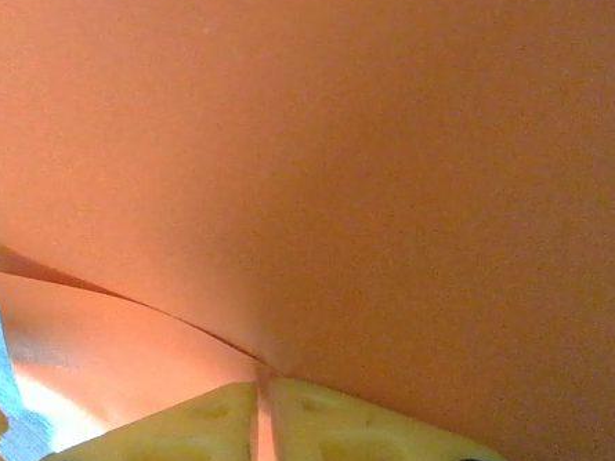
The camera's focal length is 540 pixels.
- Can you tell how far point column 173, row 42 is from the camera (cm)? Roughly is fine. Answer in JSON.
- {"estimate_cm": 7}
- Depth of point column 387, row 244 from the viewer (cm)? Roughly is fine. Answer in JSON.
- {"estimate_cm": 7}
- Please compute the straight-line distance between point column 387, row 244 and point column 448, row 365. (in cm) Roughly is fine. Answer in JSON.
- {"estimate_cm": 2}
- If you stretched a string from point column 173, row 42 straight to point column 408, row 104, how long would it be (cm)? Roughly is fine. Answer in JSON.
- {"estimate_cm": 3}
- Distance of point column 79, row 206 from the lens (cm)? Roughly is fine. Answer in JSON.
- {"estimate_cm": 10}
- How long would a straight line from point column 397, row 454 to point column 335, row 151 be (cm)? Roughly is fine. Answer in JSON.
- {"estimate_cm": 4}
